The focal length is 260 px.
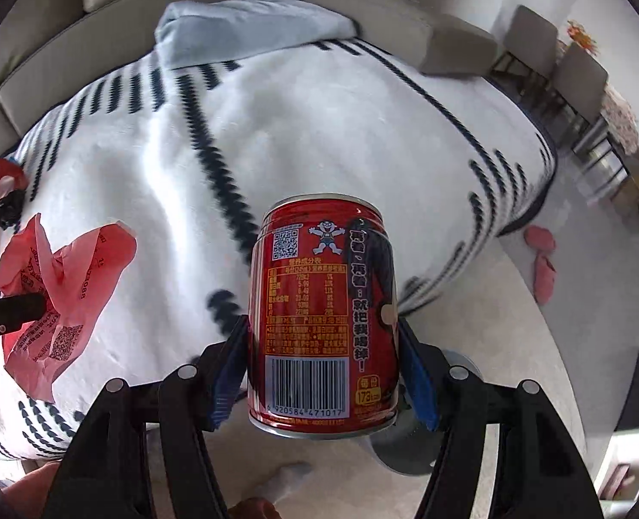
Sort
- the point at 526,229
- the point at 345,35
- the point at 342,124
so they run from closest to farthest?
the point at 342,124, the point at 345,35, the point at 526,229

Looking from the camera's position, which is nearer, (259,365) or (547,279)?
(259,365)

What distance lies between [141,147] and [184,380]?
0.33 metres

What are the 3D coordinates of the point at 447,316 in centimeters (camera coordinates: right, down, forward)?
(36.5, 16.6, 68.4)

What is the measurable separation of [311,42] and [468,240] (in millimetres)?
478

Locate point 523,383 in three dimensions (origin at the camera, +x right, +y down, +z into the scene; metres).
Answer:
(0.068, 0.042, 0.061)

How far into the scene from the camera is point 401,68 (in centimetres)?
40.1

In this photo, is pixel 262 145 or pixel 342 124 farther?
pixel 342 124

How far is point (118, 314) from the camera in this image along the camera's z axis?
0.19 m

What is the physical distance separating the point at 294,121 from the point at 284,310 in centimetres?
28.3

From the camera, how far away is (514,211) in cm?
40.0

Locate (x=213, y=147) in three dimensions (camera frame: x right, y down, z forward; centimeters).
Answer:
(-11.8, -12.3, 25.7)

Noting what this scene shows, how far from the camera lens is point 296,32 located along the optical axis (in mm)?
371

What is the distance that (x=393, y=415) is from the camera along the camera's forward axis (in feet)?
0.29

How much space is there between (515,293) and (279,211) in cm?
95.4

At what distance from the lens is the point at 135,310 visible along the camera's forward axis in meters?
0.20

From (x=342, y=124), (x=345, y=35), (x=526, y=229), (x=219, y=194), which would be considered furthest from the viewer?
(x=526, y=229)

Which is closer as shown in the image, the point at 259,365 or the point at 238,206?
the point at 259,365

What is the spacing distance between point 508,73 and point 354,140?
2849 mm

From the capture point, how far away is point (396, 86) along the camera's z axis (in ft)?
1.20

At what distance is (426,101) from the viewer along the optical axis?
363 mm

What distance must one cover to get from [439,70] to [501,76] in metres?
2.44

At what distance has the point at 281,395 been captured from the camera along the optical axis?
0.271 ft
